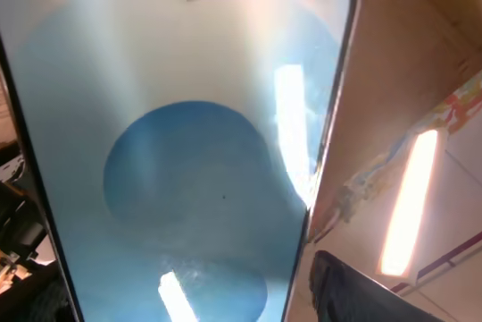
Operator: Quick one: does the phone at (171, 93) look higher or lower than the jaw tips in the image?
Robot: higher
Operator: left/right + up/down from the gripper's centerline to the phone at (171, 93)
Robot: left: 0.5 cm, up: 5.8 cm
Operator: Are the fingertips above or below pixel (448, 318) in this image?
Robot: above
